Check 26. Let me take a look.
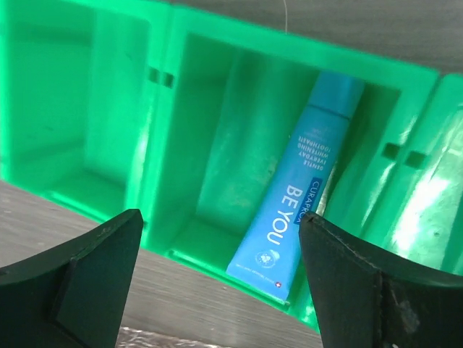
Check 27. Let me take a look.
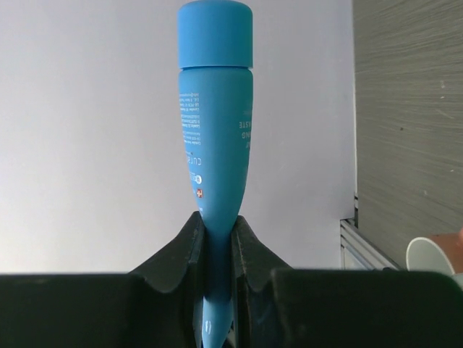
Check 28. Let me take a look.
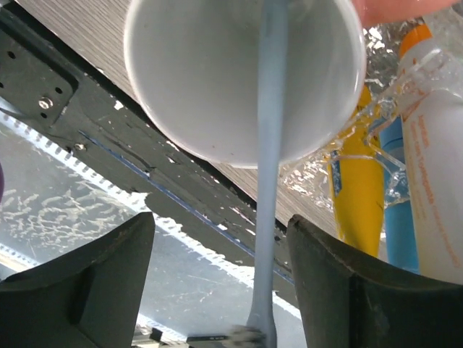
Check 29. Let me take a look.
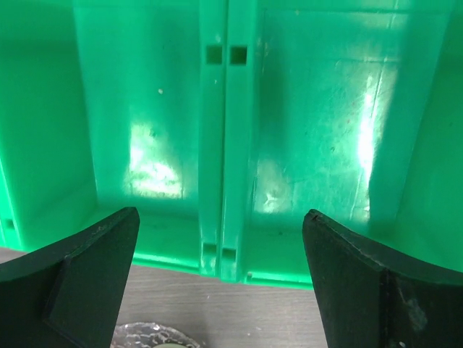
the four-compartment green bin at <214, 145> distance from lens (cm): 15.0
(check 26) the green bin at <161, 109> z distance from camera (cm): 16.4
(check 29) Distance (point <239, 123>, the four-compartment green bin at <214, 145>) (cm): 1.7
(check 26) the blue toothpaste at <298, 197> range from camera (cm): 19.0
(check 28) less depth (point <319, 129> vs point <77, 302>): point <77, 302>
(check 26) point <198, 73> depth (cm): 17.5
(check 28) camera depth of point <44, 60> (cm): 23.9
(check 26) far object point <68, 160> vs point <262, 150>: point <68, 160>
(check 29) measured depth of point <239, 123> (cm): 14.3
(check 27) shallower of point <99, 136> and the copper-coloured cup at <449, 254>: copper-coloured cup at <449, 254>
